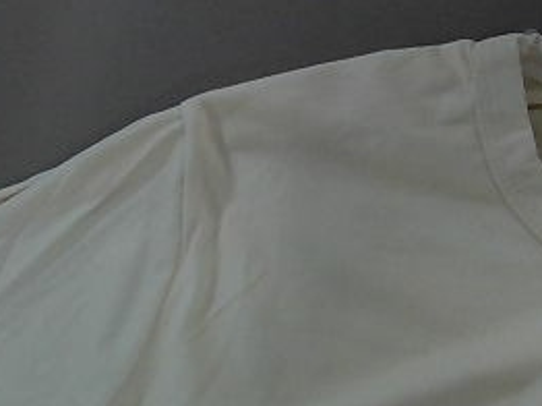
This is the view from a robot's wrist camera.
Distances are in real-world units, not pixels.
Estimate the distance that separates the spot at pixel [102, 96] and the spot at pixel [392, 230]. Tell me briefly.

Around 13.8 cm, point to point.

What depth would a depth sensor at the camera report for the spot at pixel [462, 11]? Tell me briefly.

37.2 cm.

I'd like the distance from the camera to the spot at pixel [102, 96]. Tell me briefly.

Approximately 40.5 cm.

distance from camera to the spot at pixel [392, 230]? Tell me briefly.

Somewhere near 35.8 cm.

